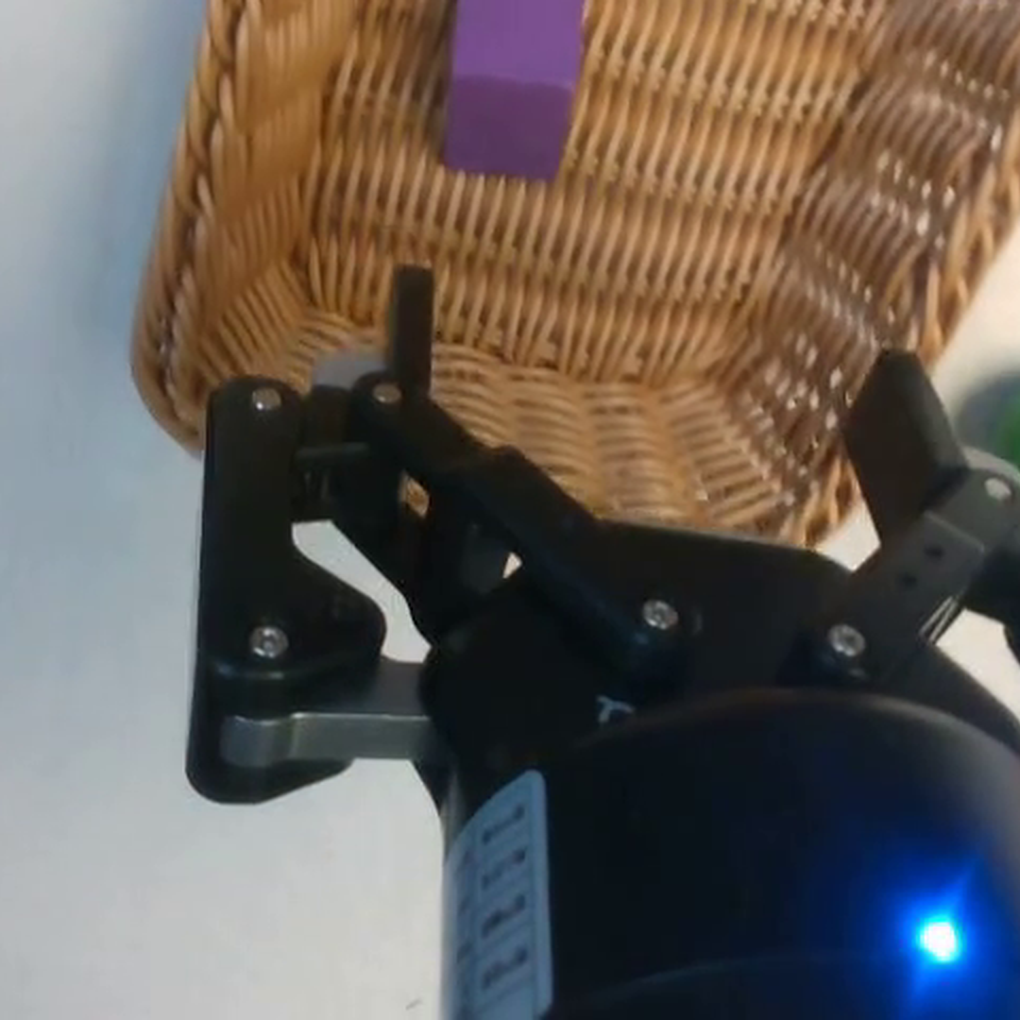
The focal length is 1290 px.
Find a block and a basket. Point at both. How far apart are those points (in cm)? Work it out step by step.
Block: pixel (513, 86), depth: about 30.4 cm
Basket: pixel (691, 236), depth: about 35.4 cm
Gap in the image plane: about 5.6 cm
Depth gap = 35.4 - 30.4 = 5.0 cm
Distance = sqrt(gap in the image plane^2 + depth gap^2) = sqrt(5.6^2 + 5.0^2) = 7.5 cm
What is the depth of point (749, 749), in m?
0.114
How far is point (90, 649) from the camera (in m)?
0.455
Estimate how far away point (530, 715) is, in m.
0.134
